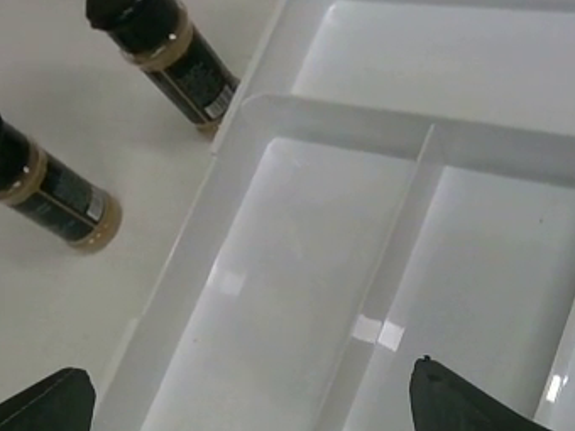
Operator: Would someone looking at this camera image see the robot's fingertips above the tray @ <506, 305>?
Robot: No.
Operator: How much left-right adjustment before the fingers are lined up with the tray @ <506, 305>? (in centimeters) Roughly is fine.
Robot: 11 cm right.
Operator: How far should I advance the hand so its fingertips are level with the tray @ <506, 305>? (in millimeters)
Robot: Around 100 mm.
